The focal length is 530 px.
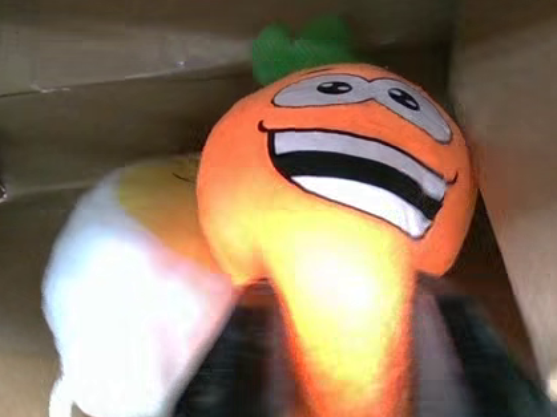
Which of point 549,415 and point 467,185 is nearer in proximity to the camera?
point 549,415

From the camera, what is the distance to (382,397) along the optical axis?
0.271 ft

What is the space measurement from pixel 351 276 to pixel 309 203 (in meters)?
0.01

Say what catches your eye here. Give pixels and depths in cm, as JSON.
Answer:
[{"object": "orange carrot plush", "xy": [336, 205], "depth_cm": 9.2}]

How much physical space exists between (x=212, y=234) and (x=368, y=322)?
4.3 cm

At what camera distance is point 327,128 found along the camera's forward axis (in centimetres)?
10.6

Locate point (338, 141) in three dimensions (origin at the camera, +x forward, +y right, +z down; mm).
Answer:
(102, 12, -13)

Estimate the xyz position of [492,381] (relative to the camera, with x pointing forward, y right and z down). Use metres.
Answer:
(0.069, 0.029, 0.023)

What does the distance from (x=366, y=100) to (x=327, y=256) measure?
0.142 ft

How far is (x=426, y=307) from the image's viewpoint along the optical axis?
8.6 centimetres

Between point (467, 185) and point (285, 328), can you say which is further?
point (467, 185)

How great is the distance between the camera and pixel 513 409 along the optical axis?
6.5 cm

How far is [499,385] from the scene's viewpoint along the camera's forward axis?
0.07 metres

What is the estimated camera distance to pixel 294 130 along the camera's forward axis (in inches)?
4.21

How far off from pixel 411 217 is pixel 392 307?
1.9 cm

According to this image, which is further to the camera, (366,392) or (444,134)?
(444,134)

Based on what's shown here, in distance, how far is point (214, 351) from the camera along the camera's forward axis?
77 millimetres

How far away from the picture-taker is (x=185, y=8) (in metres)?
0.20
